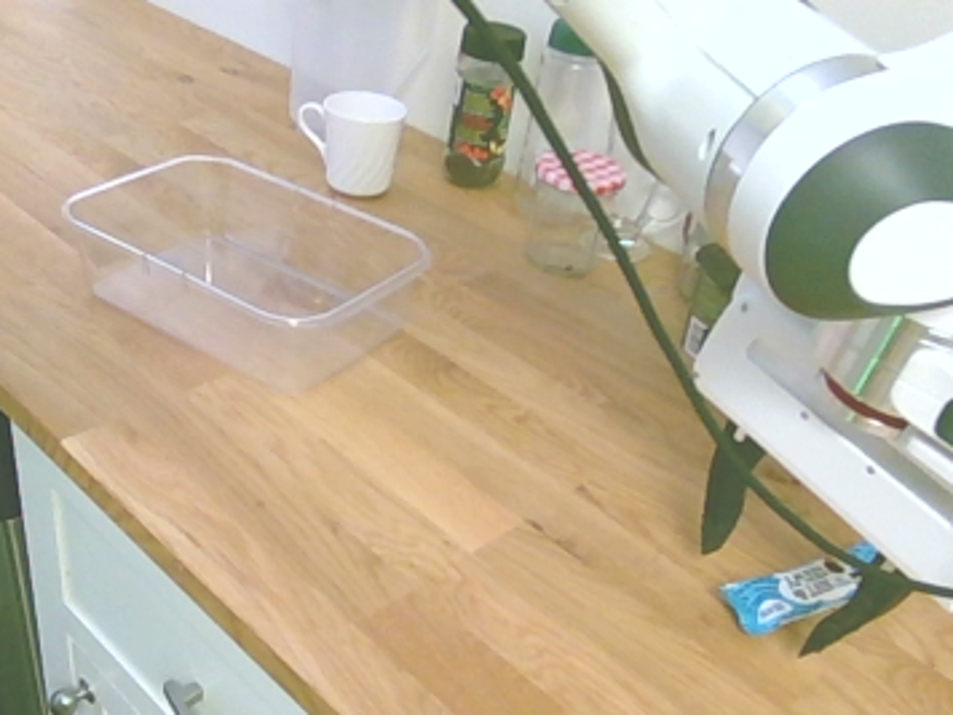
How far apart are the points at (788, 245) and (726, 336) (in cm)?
19.6
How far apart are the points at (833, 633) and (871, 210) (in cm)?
28.0
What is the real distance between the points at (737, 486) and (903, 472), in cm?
11.1
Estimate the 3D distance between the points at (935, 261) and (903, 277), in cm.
1.2
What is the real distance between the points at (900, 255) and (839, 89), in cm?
6.5
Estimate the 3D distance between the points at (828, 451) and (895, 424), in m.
0.045
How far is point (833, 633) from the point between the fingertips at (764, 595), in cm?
5.7
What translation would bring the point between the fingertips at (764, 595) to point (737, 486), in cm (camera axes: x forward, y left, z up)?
-1.5, 2.1, 6.6
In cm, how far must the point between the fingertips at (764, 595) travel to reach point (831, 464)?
11.6
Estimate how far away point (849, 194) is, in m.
0.370
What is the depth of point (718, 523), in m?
0.625
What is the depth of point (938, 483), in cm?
48.8
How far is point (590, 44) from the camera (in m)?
0.443
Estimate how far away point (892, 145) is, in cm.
36.5
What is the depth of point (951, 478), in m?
0.477
